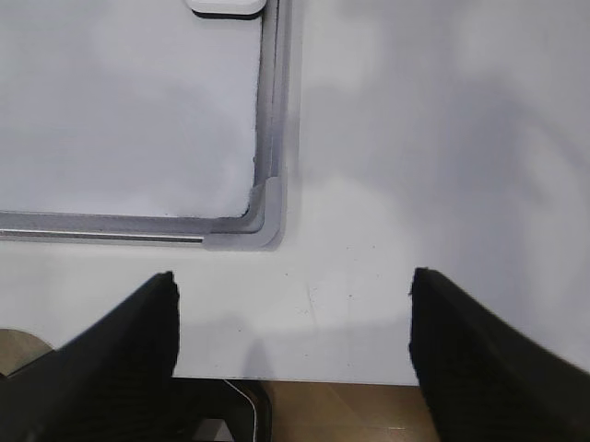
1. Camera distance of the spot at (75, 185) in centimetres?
30
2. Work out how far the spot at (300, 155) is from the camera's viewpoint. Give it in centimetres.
32
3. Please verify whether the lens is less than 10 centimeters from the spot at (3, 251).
no
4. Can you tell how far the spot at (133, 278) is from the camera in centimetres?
29
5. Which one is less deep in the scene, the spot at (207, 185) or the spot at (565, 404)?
spot at (565, 404)
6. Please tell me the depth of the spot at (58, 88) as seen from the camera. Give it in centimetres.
32
